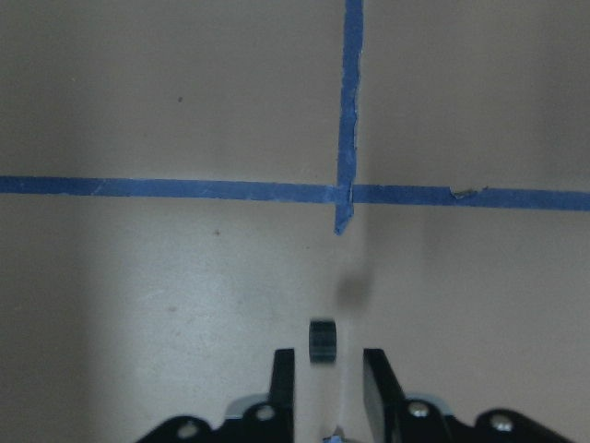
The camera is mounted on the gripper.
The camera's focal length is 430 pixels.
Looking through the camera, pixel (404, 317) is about 0.235m away.
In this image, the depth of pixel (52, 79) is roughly 0.241m.
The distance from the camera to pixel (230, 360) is 0.247m.
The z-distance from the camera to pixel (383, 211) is 0.230m.
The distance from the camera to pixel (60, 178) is 0.246m.
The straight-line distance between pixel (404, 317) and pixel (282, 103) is 0.133m.
